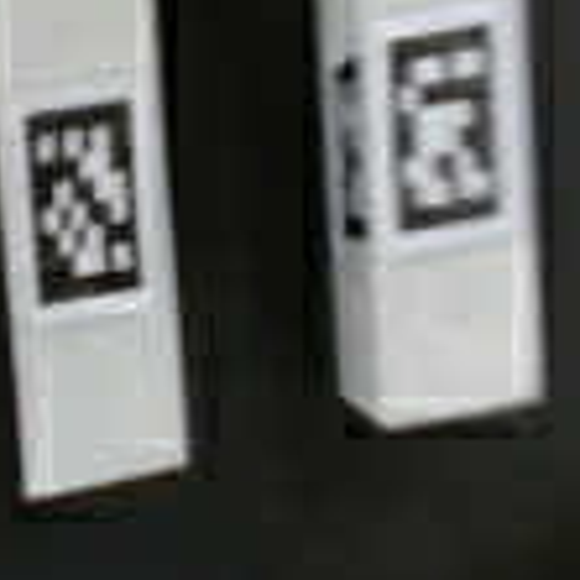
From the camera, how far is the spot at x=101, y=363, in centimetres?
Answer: Maybe 15.0 centimetres.
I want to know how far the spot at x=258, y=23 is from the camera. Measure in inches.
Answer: Maybe 7.3 inches.
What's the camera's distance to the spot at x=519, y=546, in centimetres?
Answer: The camera is 19.6 centimetres from the spot at x=519, y=546.
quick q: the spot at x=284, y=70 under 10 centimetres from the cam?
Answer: nope
